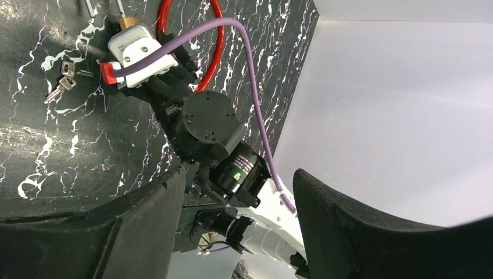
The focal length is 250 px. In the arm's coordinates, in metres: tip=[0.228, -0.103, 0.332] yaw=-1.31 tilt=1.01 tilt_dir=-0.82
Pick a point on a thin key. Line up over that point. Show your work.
Thin key: pixel (59, 91)
Where the gripper would land: (34, 89)
Offset right in the picture ≈ 0.026 m
Offset up in the picture ≈ -0.008 m
Picture right, in the arm's axes = (cos(yaw), sin(yaw)) = (cos(-1.31), sin(-1.31)) = (0.258, -0.966)
Picture up, in the arm's axes = (-sin(yaw), cos(yaw)) = (0.966, 0.258)
Move = offset right * picture right + offset up * picture up = 0.026 * (0.258, -0.966) + (-0.008) * (0.966, 0.258) = (-0.001, -0.027) m
Target = tip + move = (0.228, -0.103) + (-0.001, -0.027) = (0.227, -0.130) m
Distance to move = sqrt((-0.001)^2 + (-0.027)^2) = 0.027 m
Lined up to begin with (within 0.02 m)? 0.027 >= 0.02, so no
